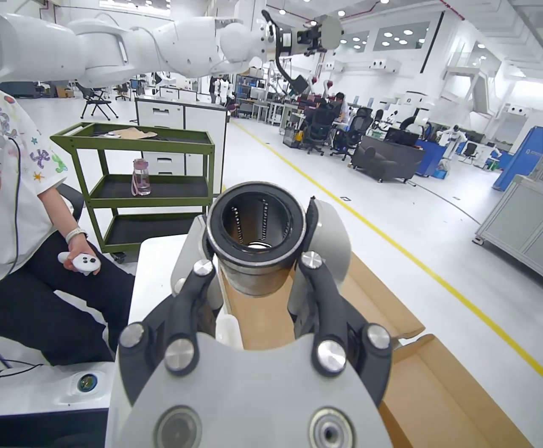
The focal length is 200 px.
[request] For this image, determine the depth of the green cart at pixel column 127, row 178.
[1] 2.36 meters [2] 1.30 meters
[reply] 2
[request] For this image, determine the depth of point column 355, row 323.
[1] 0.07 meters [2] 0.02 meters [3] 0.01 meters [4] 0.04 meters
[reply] 1
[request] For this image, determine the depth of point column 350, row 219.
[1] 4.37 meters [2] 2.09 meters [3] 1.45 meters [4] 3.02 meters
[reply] 2
